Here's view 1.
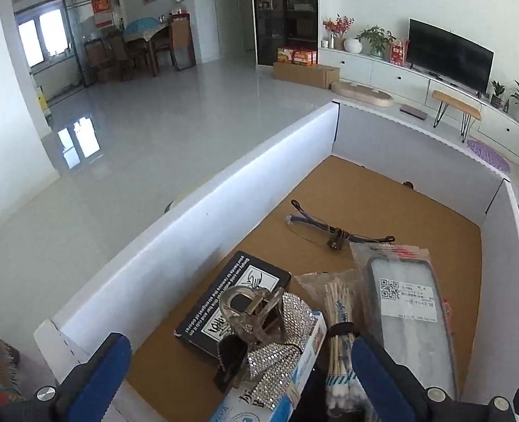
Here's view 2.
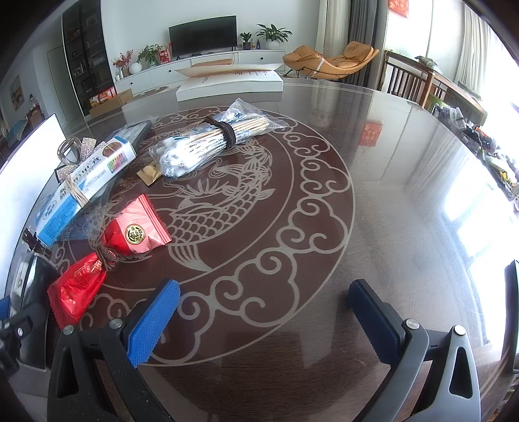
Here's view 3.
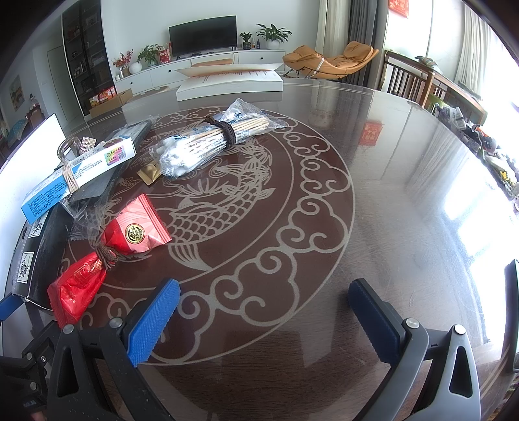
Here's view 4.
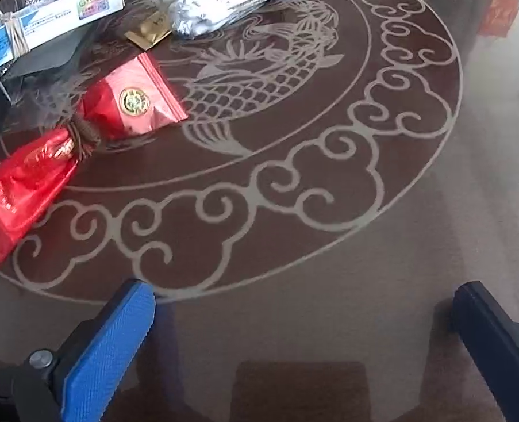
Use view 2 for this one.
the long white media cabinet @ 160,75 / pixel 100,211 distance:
288.1 cm
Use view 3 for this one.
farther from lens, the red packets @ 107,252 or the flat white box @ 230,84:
the flat white box
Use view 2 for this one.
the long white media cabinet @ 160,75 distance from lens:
187.0 cm
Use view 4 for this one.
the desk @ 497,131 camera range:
14.4 cm
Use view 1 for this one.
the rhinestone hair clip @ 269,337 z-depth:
16.0 cm
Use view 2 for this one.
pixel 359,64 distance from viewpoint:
131.1 cm
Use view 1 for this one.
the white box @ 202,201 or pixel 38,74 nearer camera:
the white box @ 202,201
